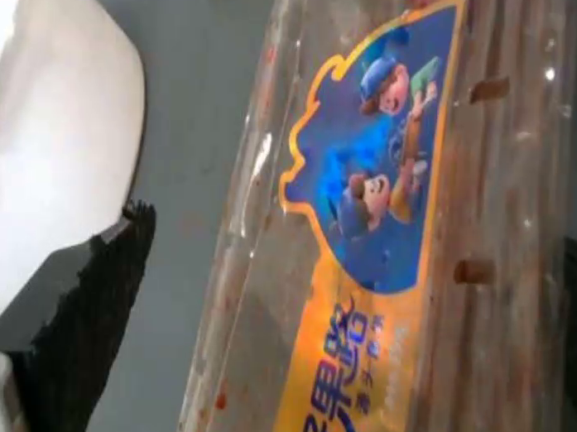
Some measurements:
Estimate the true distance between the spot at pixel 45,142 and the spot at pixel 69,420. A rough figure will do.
about 0.16 m
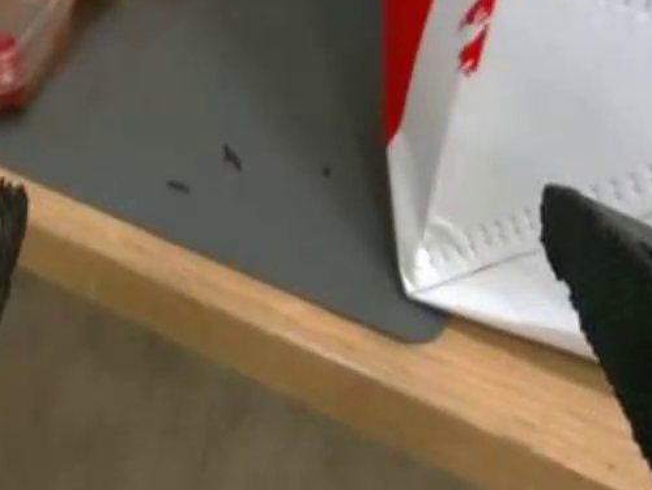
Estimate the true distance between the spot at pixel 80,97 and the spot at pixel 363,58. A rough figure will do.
about 0.15 m
